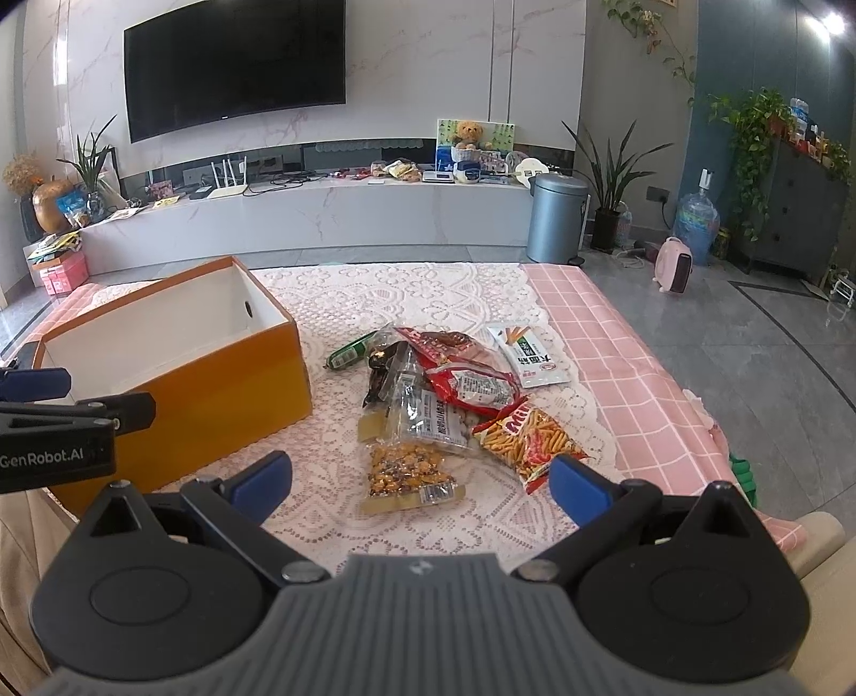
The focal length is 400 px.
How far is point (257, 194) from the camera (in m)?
1.60
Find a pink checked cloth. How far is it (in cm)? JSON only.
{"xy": [616, 348], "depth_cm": 51.2}
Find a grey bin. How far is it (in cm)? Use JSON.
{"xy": [557, 217], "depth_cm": 155.8}
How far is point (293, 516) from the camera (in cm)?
31.5
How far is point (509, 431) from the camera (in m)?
0.35
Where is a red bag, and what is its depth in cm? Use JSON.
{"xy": [471, 375], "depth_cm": 38.7}
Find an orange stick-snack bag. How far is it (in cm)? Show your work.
Position in the image: (530, 434)
Opposite edges: (506, 464), (555, 420)
Size in pixels = √((555 − 506)² + (464 − 420)²) = 66 px
Actual size ≈ 5.9 cm
Distance = focal length × actual size ÷ size in pixels = 400 × 5.9 ÷ 66 = 35.8 cm
